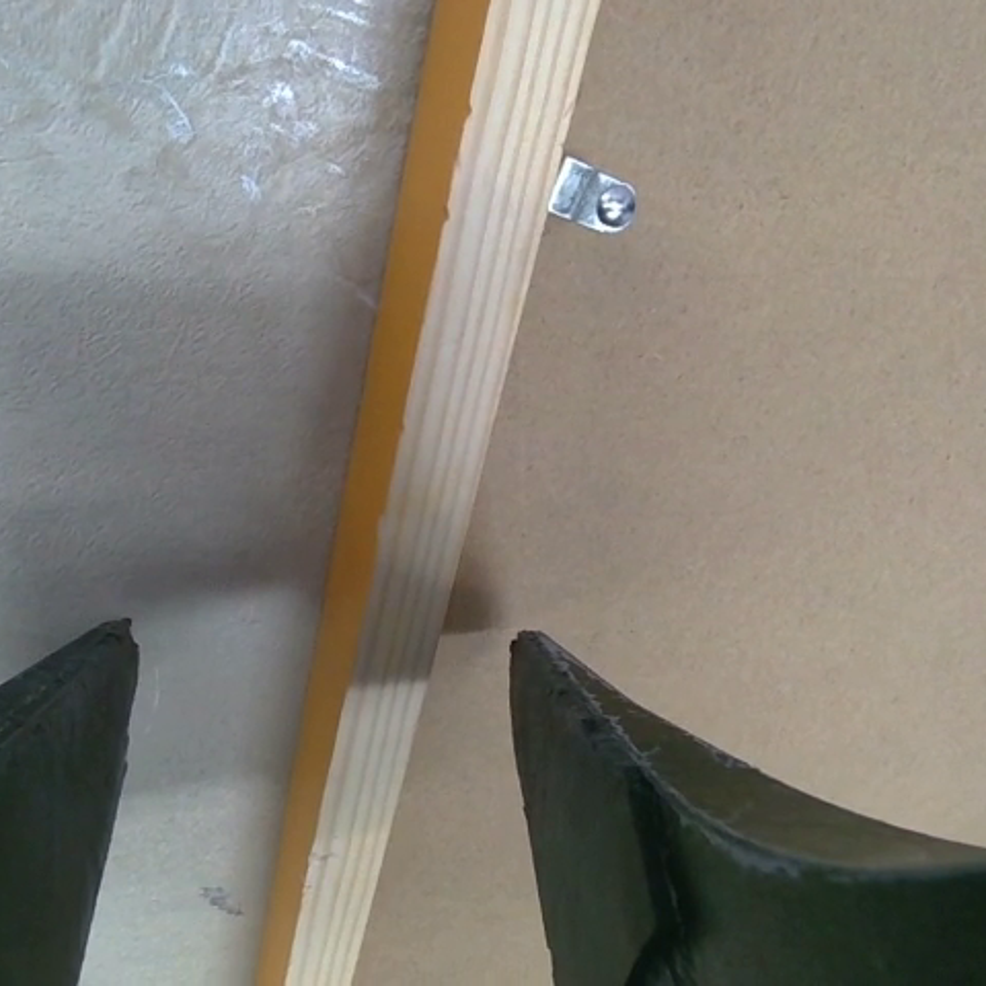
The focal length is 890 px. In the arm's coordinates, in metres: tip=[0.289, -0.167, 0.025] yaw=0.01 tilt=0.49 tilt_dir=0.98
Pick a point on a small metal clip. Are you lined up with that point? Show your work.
Small metal clip: at (590, 196)
Spot straight below the gripper: (313, 621)
Gap right in the image ~ 0.043 m
Gap up in the image ~ 0.071 m
Image right, in the arm's axes = (cos(yaw), sin(yaw)) = (cos(0.01), sin(0.01)) = (1.000, 0.010)
Image up, in the arm's axes = (-sin(yaw), cos(yaw)) = (-0.010, 1.000)
Move = gap right * image right + gap up * image up = 0.043 * (1.000, 0.010) + 0.071 * (-0.010, 1.000) = (0.042, 0.071) m
Goal = tip + move = (0.289, -0.167) + (0.042, 0.071) = (0.331, -0.096) m
Distance to move = sqrt(0.042**2 + 0.071**2) = 0.082 m
Lined up (within 0.02 m)? 0.082 >= 0.02, so no
